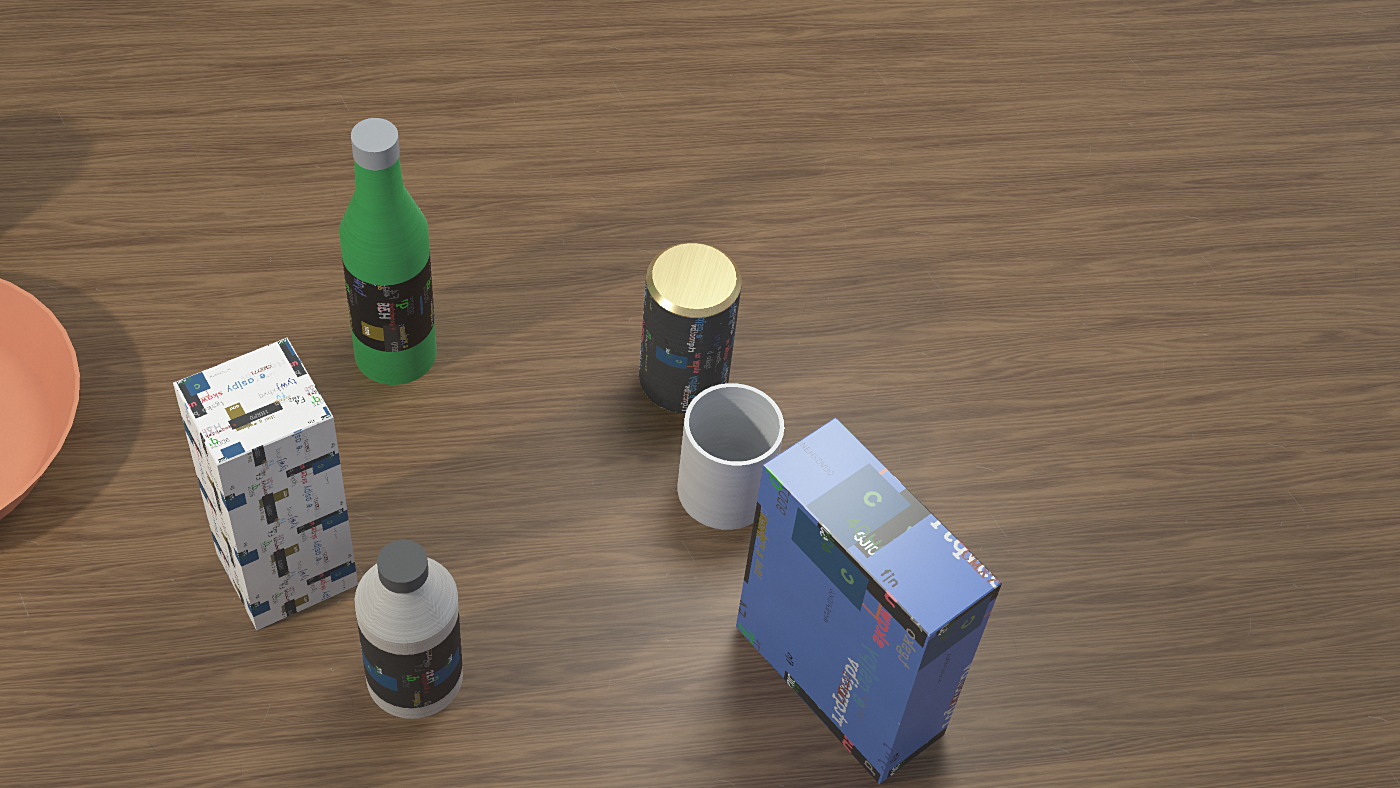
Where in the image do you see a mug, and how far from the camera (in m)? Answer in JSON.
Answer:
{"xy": [727, 436], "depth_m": 1.384}

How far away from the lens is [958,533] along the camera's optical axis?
1.374m

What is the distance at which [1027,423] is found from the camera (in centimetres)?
143.4

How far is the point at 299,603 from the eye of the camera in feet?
4.246

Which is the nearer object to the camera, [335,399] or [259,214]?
[335,399]

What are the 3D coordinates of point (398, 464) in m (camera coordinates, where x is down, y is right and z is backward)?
(0.050, -0.213, -1.376)

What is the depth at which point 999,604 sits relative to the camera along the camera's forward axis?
4.404ft

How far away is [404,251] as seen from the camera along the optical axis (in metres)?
1.305

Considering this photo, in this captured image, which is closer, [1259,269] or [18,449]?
[18,449]

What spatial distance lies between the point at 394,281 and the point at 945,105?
0.535 meters

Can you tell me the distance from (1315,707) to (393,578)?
0.625m

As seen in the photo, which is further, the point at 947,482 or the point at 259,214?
the point at 259,214

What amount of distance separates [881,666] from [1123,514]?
309 millimetres

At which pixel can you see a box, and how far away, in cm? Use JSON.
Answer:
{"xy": [861, 598], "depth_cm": 114.2}

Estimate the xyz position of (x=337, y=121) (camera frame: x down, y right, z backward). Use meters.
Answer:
(-0.219, -0.291, -1.564)

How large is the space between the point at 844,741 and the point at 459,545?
0.296 metres

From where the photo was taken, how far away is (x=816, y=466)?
1159 millimetres

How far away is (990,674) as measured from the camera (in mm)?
1310

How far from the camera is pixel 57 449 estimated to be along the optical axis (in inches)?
51.61
